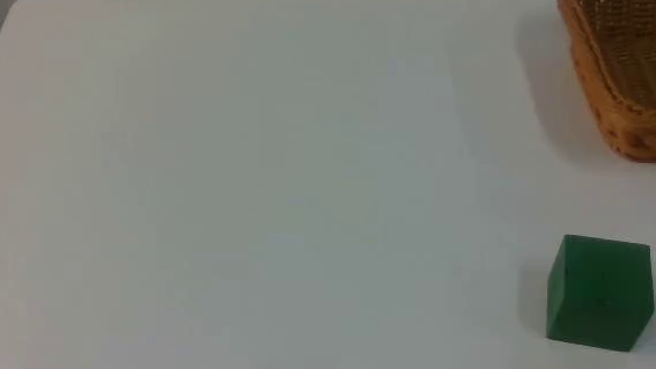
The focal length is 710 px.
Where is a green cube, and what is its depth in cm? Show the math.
Position in the image: (598, 292)
Opposite edges: (594, 345), (608, 240)
Span in pixels = sqrt((608 - 594)^2 + (345 - 240)^2) = 106 px
True span: about 6.5 cm
Depth = focal length * true span / span in pixels = 710 * 6.5 / 106 = 43.5 cm
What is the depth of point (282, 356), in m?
0.450
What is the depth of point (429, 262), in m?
0.493
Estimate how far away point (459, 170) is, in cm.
54.9
